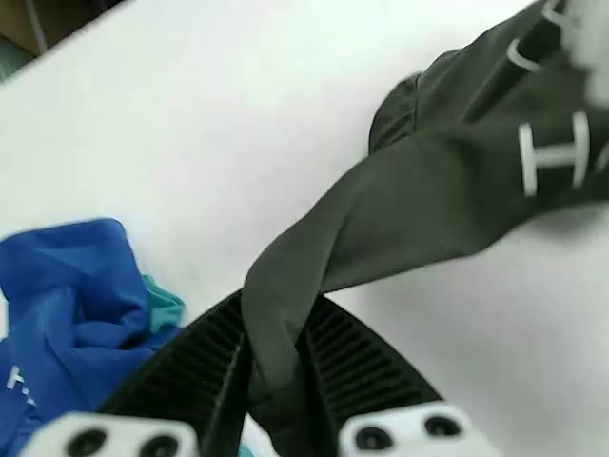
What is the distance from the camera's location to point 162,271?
1.139 ft

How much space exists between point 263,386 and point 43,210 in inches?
14.68

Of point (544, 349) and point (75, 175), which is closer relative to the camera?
point (544, 349)

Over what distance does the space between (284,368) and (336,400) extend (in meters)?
0.02

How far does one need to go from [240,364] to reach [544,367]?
242mm

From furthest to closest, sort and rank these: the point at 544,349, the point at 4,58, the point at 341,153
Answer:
the point at 4,58
the point at 341,153
the point at 544,349

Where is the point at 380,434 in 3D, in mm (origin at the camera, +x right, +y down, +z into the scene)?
(13, 35, 74)

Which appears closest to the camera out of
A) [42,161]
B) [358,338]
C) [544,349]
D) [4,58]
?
[358,338]

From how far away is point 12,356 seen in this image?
1.017ft

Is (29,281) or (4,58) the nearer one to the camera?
(29,281)

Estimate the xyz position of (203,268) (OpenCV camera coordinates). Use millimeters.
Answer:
(-80, 31, 339)

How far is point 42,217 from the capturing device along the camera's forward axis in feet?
1.29

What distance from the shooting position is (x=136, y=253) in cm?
35.7

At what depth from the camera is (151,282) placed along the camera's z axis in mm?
336

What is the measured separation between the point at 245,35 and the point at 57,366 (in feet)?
0.98

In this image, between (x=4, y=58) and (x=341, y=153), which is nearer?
(x=341, y=153)

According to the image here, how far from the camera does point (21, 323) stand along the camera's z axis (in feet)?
1.04

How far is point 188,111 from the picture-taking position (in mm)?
375

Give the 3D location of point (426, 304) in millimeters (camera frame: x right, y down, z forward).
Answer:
(83, 51, 292)

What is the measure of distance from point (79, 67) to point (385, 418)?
1.509 ft

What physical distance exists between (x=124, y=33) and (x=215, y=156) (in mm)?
172

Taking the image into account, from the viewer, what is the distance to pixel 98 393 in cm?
28.3

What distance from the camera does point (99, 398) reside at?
0.928ft
